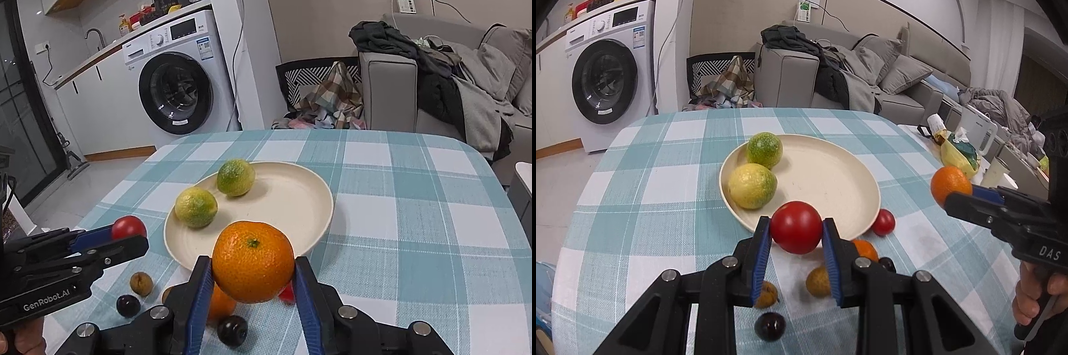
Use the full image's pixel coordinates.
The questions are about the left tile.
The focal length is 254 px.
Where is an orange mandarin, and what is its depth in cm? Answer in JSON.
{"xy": [253, 261], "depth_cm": 10.1}
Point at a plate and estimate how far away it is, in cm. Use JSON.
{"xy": [282, 203], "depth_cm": 29.4}
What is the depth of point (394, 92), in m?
0.703
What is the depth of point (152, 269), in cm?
25.4
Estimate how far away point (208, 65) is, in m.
1.000
